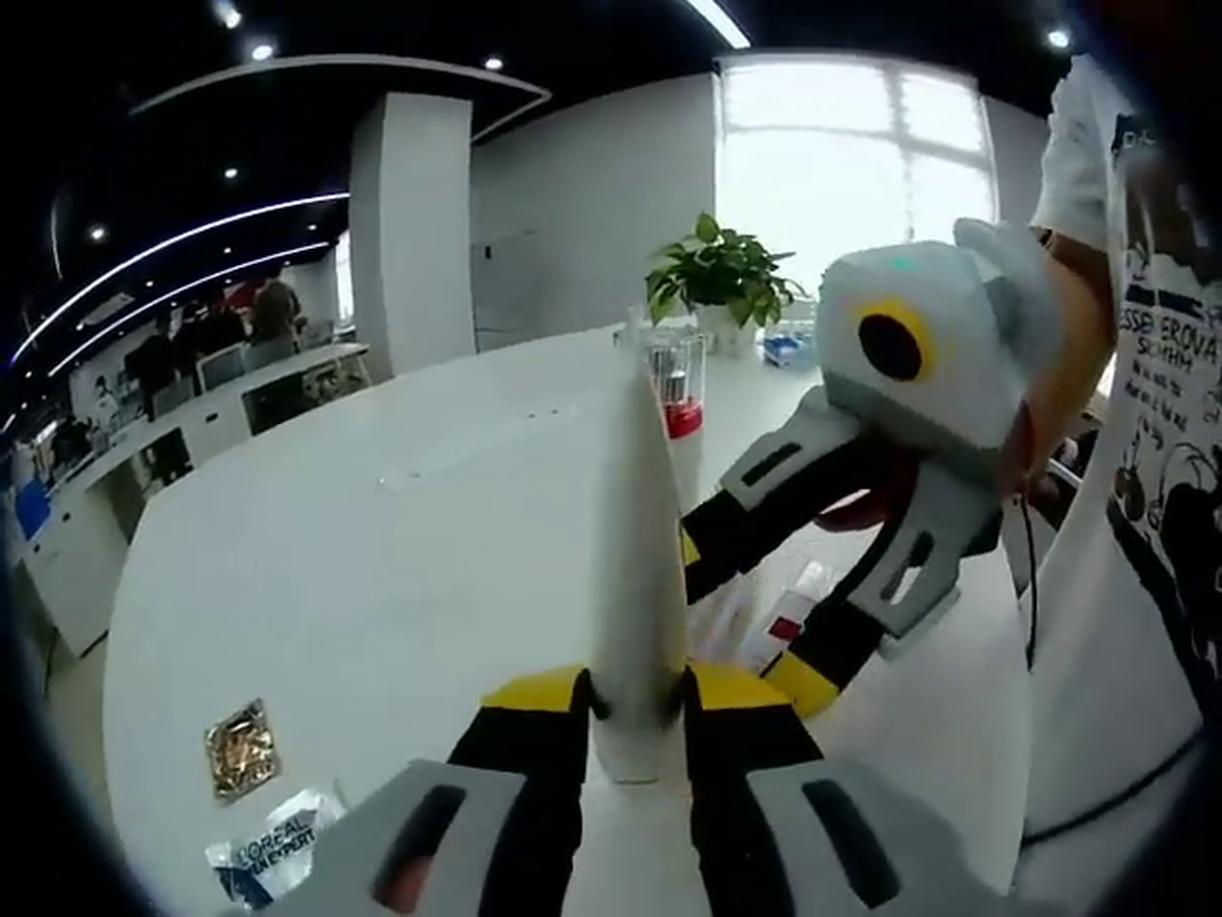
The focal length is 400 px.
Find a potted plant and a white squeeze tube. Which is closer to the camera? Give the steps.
Potted plant: at (718, 272), depth ≈ 88.0 cm
White squeeze tube: at (642, 606), depth ≈ 8.8 cm
Compare the depths: 8.8 < 88.0
Closer: white squeeze tube
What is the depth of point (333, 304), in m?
3.224
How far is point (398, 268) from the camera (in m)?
1.802
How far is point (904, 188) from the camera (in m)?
1.347
